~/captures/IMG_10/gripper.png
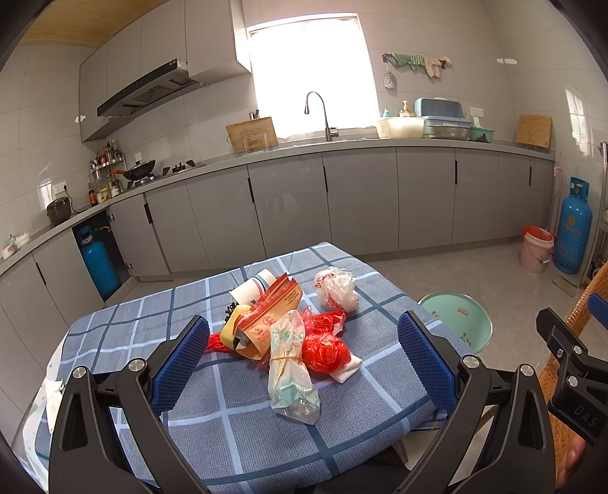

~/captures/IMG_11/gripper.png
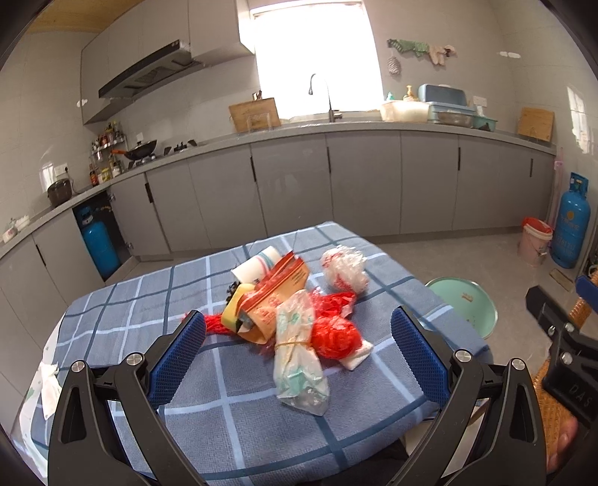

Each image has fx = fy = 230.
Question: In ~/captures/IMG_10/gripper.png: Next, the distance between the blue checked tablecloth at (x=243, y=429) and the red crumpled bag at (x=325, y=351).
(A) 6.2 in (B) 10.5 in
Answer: A

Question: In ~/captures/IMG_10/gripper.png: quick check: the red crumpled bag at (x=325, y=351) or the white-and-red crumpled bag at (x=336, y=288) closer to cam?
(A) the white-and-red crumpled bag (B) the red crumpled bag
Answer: B

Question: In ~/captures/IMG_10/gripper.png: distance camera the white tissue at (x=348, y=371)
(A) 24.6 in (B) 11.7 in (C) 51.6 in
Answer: B

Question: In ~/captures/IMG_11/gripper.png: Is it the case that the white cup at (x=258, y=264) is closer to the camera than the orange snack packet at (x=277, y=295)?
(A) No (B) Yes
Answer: A

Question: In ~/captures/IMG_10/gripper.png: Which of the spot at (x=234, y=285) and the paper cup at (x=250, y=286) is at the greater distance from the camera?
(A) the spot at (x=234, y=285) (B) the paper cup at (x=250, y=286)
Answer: A

